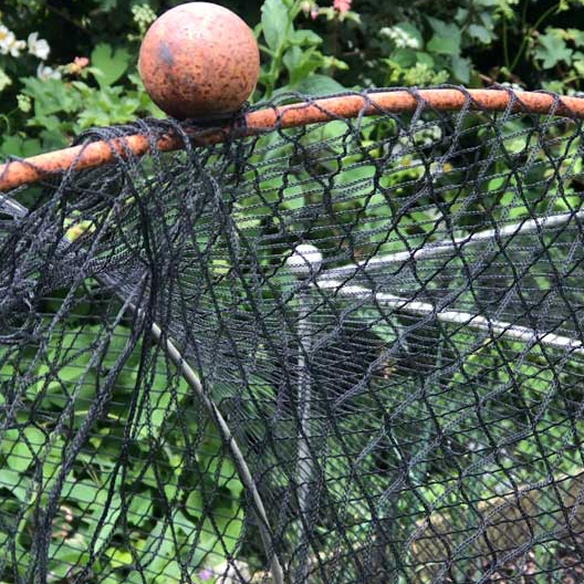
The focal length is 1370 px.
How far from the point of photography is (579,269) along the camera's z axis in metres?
2.01

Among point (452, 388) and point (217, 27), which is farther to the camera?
point (452, 388)

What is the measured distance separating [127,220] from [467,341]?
2.77 ft

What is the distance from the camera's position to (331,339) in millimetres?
1515

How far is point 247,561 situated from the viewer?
2552mm

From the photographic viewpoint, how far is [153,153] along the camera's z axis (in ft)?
3.86

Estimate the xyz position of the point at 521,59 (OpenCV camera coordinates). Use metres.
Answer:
(0.64, -0.65, 3.89)

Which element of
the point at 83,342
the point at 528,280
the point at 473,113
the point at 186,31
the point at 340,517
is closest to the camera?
the point at 186,31

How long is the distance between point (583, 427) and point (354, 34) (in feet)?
4.20

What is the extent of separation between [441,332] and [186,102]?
83 centimetres

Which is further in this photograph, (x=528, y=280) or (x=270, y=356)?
(x=528, y=280)

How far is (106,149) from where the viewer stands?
118cm

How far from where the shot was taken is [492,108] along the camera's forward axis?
1.32 m

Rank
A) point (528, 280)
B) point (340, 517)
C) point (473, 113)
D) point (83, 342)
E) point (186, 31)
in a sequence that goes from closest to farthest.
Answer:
point (186, 31) → point (473, 113) → point (340, 517) → point (528, 280) → point (83, 342)

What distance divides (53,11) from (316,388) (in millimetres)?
2115

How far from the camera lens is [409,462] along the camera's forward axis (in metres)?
1.47

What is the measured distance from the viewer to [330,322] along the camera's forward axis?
167 cm

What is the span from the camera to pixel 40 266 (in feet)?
4.46

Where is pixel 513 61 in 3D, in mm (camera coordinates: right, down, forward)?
(605, -630, 3783)

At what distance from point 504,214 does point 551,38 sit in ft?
5.42

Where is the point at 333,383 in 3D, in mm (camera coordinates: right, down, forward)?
(53, 116, 1744)

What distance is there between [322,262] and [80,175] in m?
0.43

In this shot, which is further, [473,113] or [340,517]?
[340,517]
